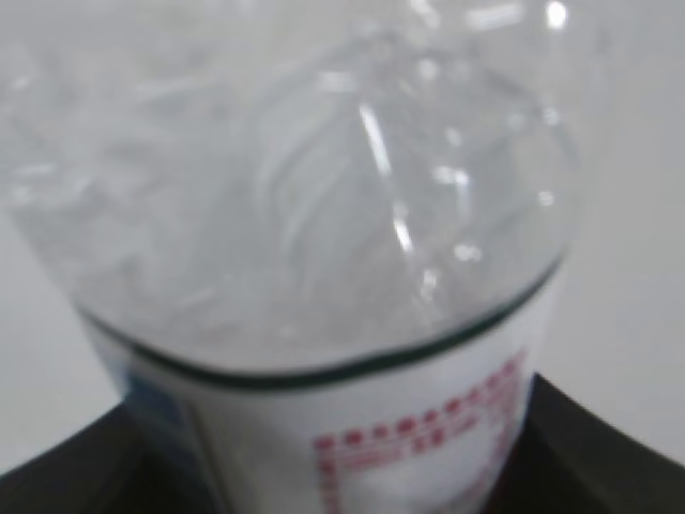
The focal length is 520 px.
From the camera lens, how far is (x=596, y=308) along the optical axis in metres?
0.28

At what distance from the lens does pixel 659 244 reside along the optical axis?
0.28 m

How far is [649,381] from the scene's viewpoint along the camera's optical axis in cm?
26.9

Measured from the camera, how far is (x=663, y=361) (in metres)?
0.27

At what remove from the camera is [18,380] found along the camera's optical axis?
1.007 ft

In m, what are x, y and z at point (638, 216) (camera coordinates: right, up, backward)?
(0.162, 0.011, -0.291)

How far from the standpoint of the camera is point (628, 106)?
31.5 centimetres

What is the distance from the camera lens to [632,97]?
0.32 metres

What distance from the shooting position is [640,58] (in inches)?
12.66

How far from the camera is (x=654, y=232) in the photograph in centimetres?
28.6

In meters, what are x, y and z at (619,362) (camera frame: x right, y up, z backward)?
(0.143, -0.065, -0.276)

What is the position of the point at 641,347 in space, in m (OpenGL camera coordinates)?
(0.153, -0.057, -0.273)
